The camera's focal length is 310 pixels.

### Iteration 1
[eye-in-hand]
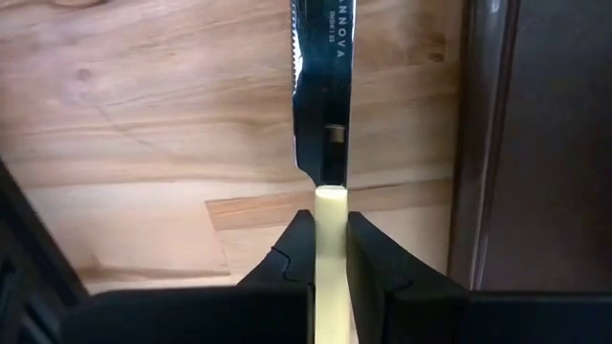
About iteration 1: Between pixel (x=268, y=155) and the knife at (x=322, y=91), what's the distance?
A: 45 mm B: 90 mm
A

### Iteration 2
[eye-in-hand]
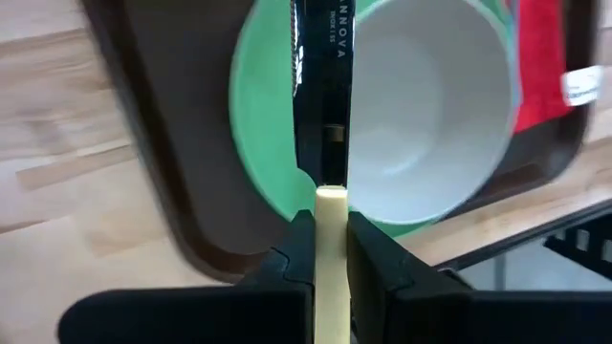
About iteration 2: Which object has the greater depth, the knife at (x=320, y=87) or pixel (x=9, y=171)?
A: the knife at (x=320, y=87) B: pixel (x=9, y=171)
B

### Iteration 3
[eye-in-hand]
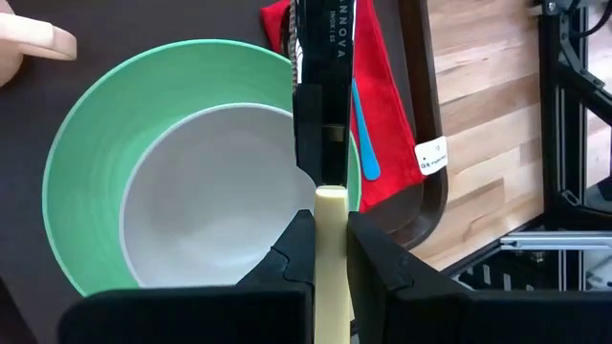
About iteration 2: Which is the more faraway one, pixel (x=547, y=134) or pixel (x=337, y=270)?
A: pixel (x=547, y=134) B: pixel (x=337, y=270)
A
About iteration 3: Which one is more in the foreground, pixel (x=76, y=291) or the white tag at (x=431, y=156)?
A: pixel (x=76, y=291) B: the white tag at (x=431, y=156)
A
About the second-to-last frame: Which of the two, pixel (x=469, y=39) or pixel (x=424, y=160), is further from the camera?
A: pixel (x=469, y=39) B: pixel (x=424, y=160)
B
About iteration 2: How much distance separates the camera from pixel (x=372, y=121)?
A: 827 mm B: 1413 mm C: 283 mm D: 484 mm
C
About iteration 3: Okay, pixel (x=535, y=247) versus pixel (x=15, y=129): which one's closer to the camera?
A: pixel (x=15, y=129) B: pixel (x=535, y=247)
A
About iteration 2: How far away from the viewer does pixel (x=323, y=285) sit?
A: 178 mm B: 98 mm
B
